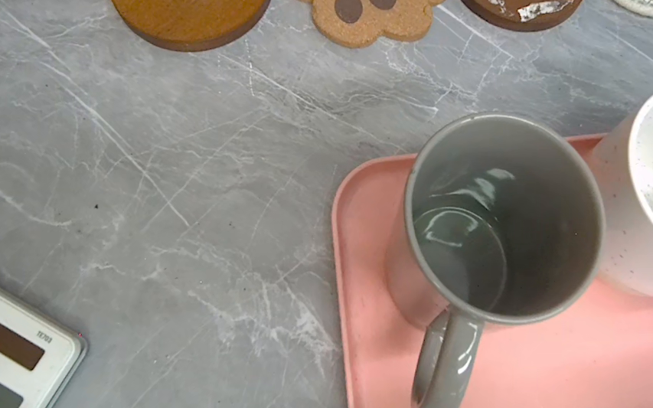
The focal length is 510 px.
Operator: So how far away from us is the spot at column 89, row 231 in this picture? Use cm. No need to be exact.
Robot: ~32 centimetres
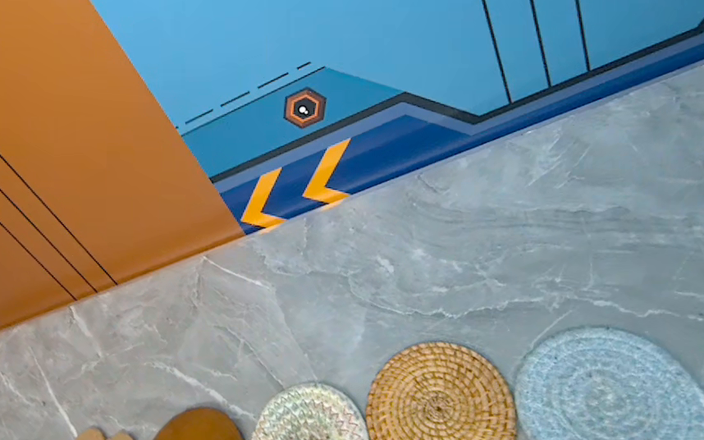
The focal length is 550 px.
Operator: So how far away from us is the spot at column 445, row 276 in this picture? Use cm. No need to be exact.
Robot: ~54 centimetres
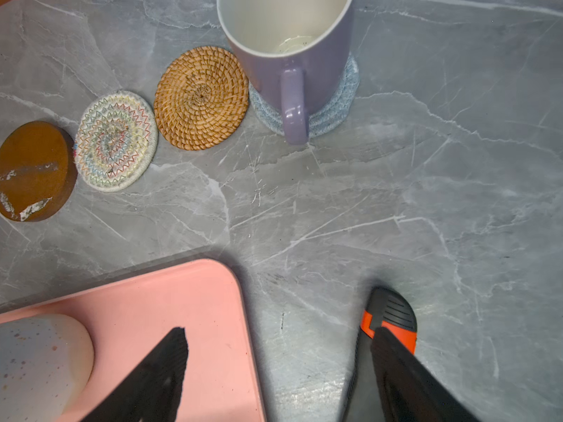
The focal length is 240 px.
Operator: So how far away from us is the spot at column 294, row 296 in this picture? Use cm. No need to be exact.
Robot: ~21 centimetres
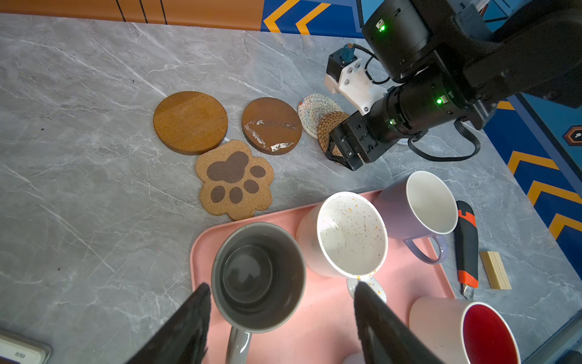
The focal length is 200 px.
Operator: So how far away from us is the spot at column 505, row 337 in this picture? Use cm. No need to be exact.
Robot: ~25 centimetres
